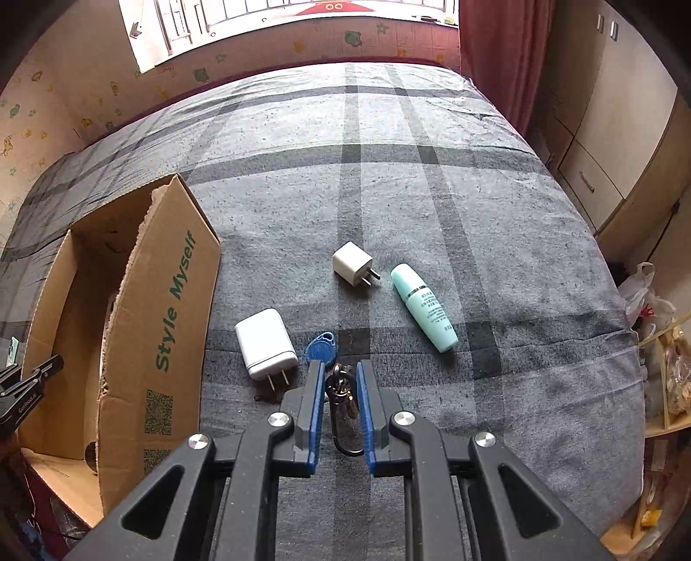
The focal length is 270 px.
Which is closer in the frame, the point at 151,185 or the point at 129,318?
the point at 129,318

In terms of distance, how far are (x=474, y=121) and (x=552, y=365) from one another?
468 millimetres

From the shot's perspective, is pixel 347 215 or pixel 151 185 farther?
pixel 347 215

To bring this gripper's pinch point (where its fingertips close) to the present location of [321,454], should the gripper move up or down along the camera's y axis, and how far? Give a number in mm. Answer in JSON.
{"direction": "down", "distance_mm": 85}

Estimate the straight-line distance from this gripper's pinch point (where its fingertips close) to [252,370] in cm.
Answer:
10.4

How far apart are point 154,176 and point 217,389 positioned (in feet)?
1.525

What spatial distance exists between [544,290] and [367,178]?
0.843ft

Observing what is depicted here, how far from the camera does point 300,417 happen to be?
0.080m

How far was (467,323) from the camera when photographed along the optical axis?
222mm

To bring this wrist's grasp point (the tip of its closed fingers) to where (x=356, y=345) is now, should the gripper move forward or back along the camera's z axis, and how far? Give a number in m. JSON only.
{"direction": "forward", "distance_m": 0.096}

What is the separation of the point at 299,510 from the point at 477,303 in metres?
0.242

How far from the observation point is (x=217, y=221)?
1.008ft

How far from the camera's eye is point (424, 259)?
0.847 ft

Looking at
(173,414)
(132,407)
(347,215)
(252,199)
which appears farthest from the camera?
(252,199)

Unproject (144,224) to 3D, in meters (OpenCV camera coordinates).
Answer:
(-0.146, -0.056, 0.153)

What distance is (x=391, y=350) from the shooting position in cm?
22.0

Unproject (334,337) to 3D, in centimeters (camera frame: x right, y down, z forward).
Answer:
(-0.5, 3.3, 23.0)

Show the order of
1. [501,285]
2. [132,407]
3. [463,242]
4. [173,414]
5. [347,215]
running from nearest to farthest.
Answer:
[132,407]
[173,414]
[501,285]
[463,242]
[347,215]

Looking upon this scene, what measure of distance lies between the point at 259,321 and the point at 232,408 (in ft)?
0.267

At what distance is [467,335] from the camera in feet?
0.711

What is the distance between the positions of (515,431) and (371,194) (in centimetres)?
30.1

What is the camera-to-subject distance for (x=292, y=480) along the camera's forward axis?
173 millimetres

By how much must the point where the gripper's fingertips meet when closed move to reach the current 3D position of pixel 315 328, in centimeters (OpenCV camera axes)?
(-2.3, -1.1, 10.7)

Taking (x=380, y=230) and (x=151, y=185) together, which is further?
(x=380, y=230)

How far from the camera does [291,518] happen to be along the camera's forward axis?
0.156m

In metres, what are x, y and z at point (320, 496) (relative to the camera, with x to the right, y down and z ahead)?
(-0.016, 0.153, 0.166)

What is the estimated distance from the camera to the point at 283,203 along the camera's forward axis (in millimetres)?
313
